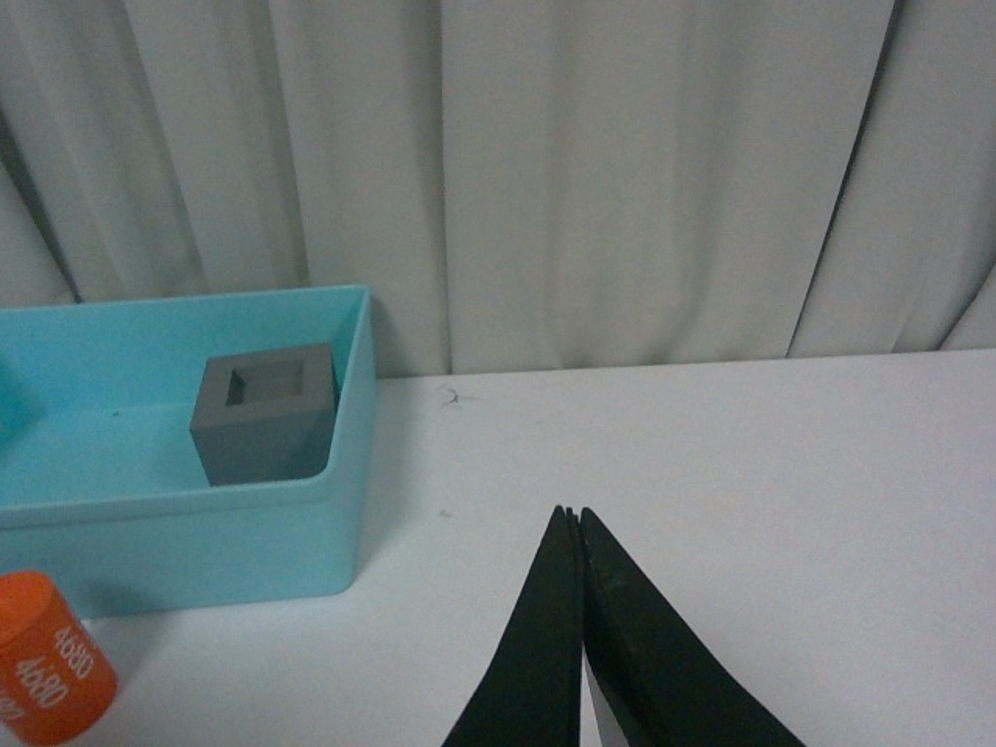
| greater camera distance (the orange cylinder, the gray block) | gray block |
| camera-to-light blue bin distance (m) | 0.364 |
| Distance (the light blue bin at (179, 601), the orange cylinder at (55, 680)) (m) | 0.077 |
